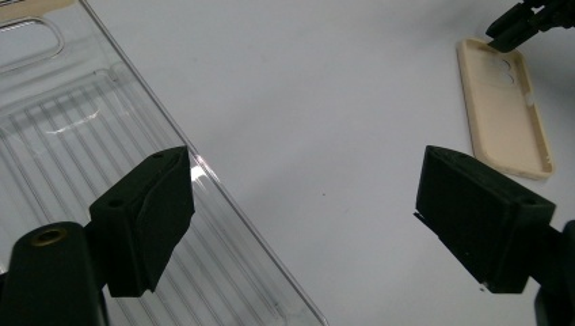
Prompt: For the log: distance between point (547, 155) and the tray at (83, 136)?
Response: 42.5 cm

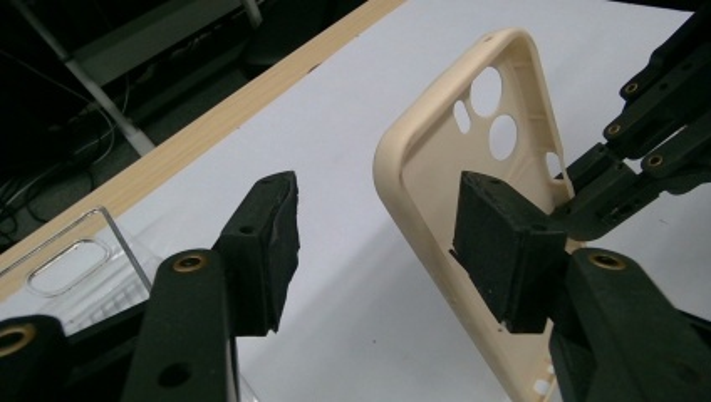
Prompt: For the log: distance between the beige phone case at (436, 168) and point (587, 46)?
Response: 37.1 cm

